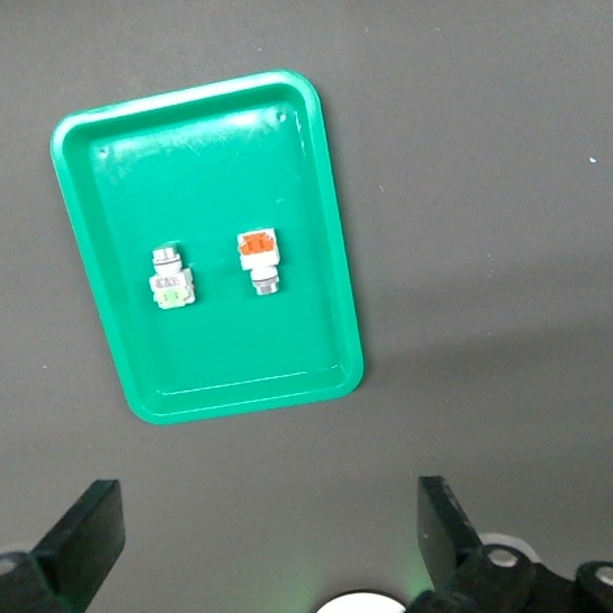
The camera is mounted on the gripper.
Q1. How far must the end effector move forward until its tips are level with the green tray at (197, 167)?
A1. Around 36.7 centimeters to go.

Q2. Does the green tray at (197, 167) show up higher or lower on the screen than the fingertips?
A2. In the photo, the green tray at (197, 167) appears higher than the fingertips.

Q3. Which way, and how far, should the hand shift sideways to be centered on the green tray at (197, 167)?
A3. 9.9 centimeters to the left or so.

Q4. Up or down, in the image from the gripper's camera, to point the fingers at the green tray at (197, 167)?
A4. Up from the camera's view.

